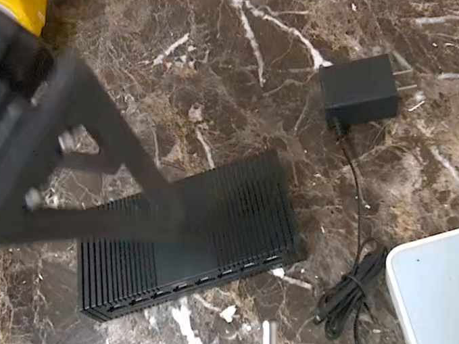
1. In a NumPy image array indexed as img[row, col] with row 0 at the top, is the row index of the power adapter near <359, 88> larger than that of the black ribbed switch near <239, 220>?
no
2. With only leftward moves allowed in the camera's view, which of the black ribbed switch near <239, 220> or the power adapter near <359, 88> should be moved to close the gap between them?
the power adapter
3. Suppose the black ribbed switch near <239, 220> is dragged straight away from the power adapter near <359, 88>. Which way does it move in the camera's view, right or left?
left
